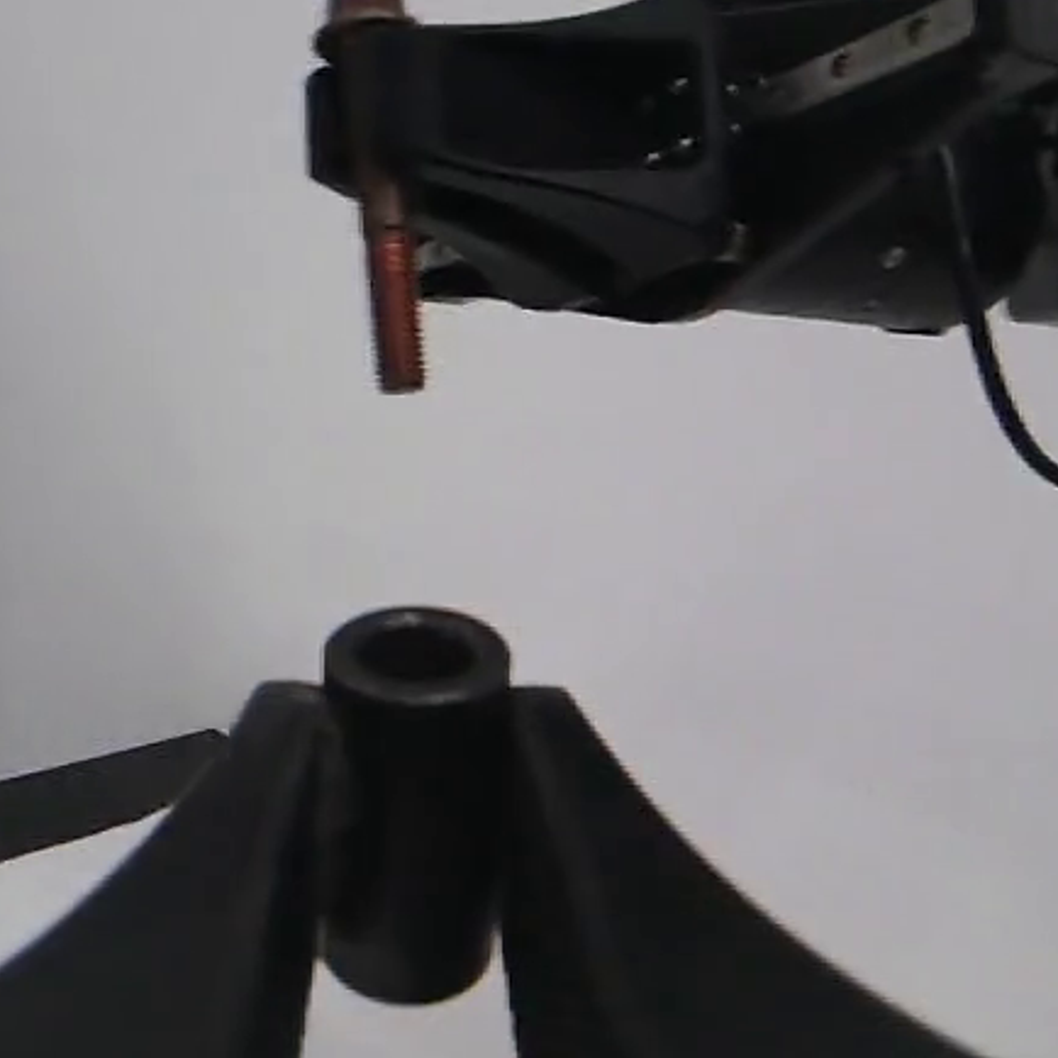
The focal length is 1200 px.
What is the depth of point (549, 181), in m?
0.215
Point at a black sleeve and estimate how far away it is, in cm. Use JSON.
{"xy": [415, 878], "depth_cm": 10.6}
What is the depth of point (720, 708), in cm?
73.4
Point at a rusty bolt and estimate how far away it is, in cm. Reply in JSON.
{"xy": [391, 266], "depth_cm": 20.1}
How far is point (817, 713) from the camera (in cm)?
70.5
